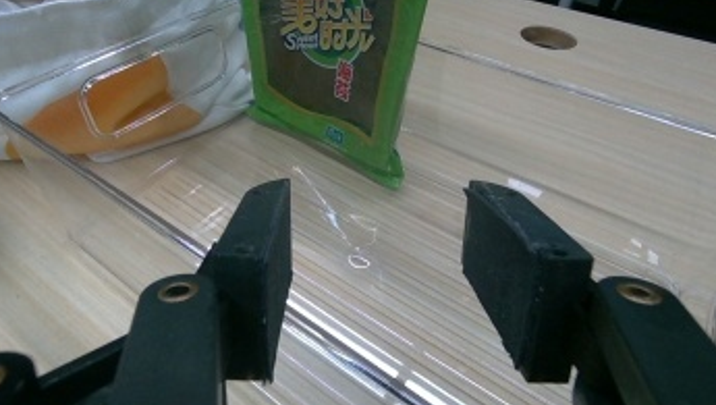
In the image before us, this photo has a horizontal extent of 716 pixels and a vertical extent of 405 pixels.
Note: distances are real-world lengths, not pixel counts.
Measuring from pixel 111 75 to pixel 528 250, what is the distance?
212mm

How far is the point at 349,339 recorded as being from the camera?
187mm

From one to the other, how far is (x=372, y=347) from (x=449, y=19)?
1.126ft

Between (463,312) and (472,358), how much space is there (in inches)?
0.84

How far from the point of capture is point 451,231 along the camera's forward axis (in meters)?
0.23

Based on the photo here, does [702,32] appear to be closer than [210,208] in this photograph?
No

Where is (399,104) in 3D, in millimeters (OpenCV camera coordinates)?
(20, -47, 216)

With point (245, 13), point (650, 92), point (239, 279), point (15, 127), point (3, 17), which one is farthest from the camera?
point (650, 92)

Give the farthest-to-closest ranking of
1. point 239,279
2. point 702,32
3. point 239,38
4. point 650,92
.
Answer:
point 702,32
point 650,92
point 239,38
point 239,279

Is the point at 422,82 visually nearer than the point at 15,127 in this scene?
No

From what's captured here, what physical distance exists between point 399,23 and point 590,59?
26.1cm

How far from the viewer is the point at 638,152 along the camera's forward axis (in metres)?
0.29

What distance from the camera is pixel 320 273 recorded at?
0.690ft

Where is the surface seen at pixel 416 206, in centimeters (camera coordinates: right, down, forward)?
(3.1, 0.2, 24.5)

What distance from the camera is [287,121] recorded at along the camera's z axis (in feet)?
0.88

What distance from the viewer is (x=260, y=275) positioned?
0.07 metres

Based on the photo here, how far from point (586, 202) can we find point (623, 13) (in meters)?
0.90

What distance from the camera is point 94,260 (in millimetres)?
208

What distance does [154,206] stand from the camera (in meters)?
0.23

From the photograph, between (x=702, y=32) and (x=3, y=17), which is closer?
(x=3, y=17)

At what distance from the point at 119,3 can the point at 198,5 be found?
50 millimetres

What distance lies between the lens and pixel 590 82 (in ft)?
1.15

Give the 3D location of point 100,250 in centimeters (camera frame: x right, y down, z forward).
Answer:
(-12.4, 2.3, 21.2)
